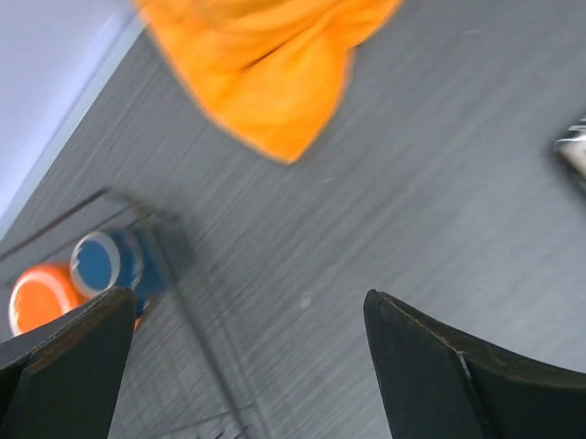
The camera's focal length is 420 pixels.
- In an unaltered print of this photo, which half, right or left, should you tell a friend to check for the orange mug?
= left
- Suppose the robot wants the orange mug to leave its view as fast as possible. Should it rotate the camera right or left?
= right
